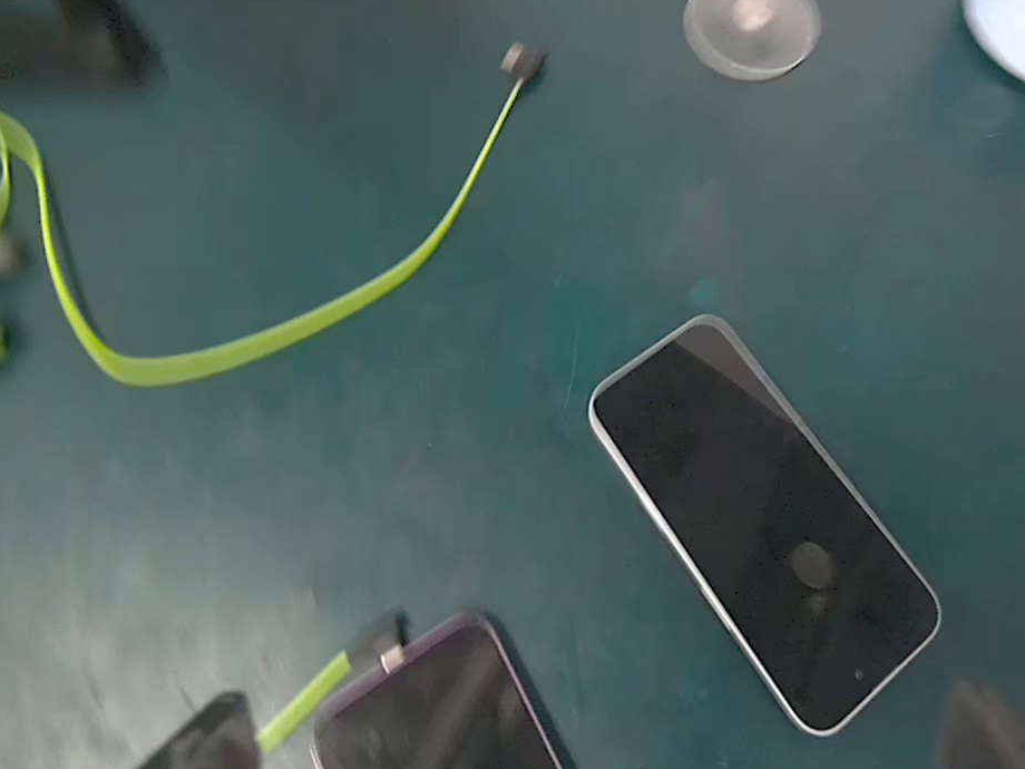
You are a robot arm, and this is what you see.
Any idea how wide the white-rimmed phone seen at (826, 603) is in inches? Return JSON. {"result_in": 2.9}
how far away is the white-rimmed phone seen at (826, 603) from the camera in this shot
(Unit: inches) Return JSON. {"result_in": 11.7}
